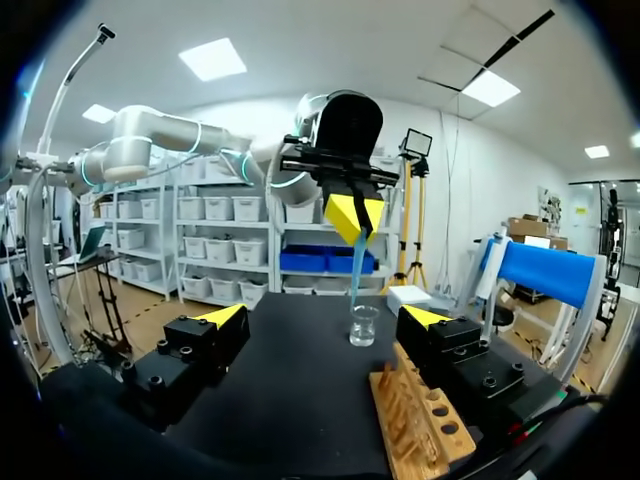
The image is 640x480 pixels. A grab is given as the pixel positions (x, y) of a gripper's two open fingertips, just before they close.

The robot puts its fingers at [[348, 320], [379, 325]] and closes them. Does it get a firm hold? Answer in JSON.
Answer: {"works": true}

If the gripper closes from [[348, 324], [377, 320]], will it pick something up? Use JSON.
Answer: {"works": true}

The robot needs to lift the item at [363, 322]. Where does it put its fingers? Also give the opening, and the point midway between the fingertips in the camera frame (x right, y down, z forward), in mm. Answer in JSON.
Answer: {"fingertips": [[345, 321], [381, 324]], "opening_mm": 84, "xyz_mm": [91, 209, 452]}

